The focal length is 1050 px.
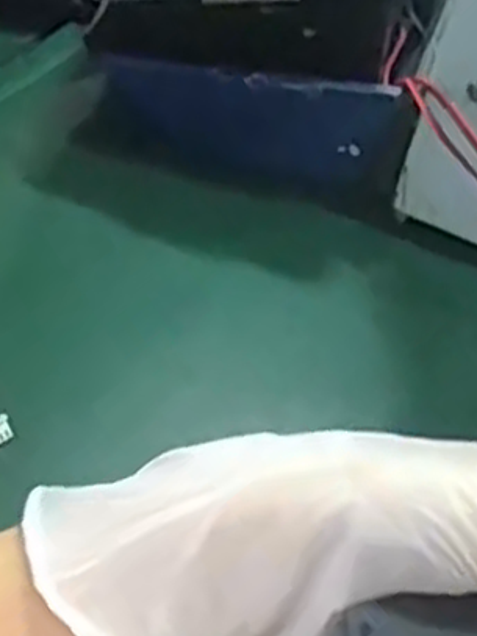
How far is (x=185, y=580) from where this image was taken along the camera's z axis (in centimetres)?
23.2

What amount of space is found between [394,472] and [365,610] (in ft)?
0.110

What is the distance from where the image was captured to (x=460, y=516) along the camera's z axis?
0.722 feet

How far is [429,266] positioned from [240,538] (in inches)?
9.47

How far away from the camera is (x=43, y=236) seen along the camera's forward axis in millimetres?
425

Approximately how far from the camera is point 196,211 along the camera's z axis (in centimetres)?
46.1

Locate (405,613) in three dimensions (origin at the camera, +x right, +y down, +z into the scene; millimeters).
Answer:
(38, 67, 236)

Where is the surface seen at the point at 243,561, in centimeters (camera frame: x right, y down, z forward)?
(0.1, 5.4, 23.1)

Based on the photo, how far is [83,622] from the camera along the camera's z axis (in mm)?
228

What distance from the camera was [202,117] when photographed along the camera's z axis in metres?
0.457

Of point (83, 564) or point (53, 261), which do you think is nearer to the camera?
point (83, 564)

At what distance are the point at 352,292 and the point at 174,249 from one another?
7.6cm

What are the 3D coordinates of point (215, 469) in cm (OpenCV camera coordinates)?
(-0.5, 3.5, 23.9)

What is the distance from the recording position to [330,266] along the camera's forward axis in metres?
0.448

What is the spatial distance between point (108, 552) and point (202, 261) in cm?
22.3

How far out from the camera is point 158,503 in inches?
9.20

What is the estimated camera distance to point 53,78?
51.5cm

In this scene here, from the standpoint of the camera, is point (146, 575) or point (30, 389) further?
point (30, 389)

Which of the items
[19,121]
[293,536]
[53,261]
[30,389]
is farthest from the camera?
[19,121]

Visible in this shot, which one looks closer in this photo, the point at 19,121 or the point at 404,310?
the point at 404,310

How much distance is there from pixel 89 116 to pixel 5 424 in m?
0.191

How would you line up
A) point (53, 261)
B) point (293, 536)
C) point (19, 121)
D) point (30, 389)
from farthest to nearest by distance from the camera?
point (19, 121) → point (53, 261) → point (30, 389) → point (293, 536)

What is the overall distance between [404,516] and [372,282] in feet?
0.746
